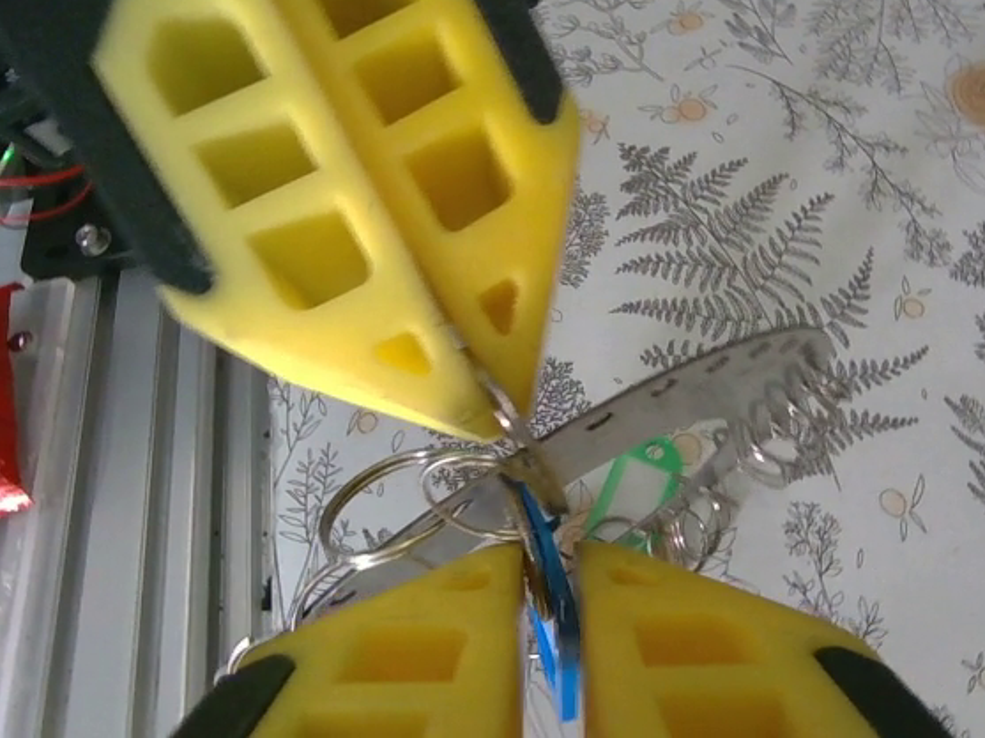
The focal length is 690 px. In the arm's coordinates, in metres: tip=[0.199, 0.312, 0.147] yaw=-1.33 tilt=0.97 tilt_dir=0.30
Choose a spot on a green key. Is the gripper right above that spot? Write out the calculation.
Green key: at (635, 473)
Where the gripper would land: (586, 651)
Gap right in the picture ~ 0.018 m
Gap up in the picture ~ 0.054 m
Picture right, in the arm's axes = (cos(yaw), sin(yaw)) = (cos(-1.33), sin(-1.33)) = (0.238, -0.971)
Picture up, in the arm's axes = (-sin(yaw), cos(yaw)) = (0.971, 0.238)
Move = gap right * picture right + gap up * picture up = 0.018 * (0.238, -0.971) + 0.054 * (0.971, 0.238) = (0.057, -0.005) m
Goal = tip + move = (0.199, 0.312) + (0.057, -0.005) = (0.256, 0.307) m
Length of the move = sqrt(0.057**2 + (-0.005)**2) = 0.057 m
Lined up (within 0.02 m)? 0.057 >= 0.02, so no
